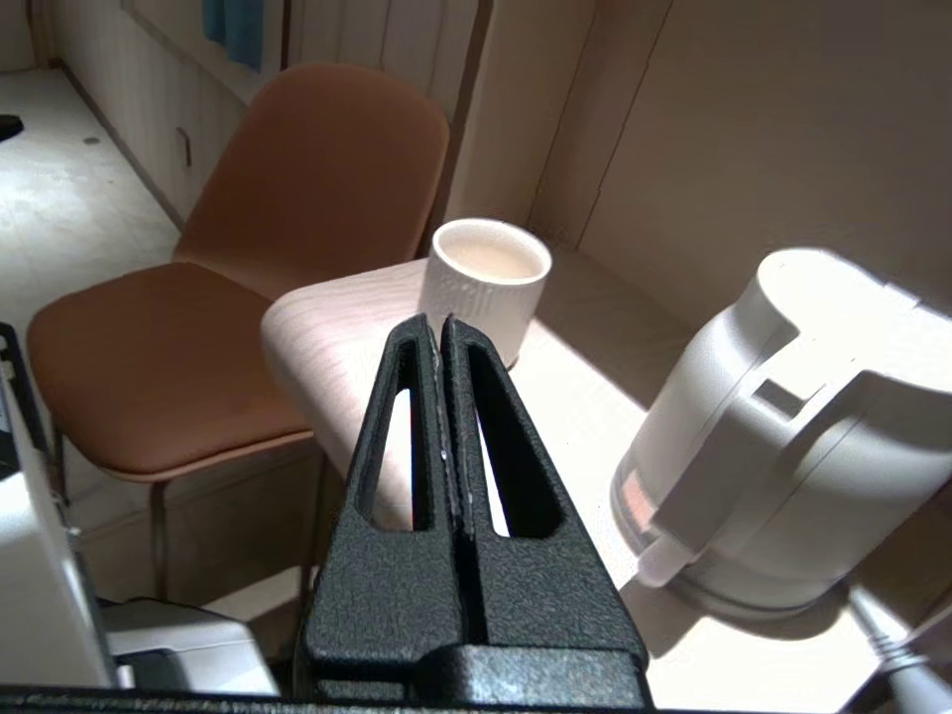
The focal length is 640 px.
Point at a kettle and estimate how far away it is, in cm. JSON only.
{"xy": [793, 436], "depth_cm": 27.1}
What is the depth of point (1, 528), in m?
0.289
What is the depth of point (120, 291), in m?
1.068
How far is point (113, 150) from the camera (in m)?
2.746
